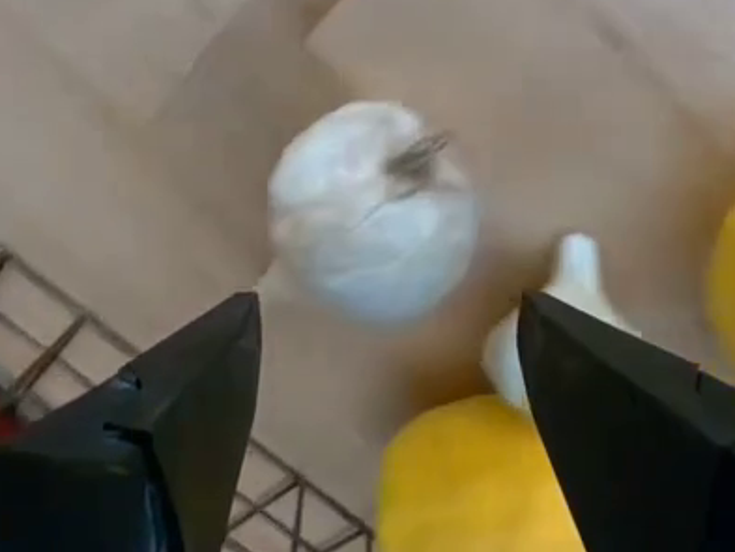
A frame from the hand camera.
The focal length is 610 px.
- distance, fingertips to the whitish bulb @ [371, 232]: 0.017 m
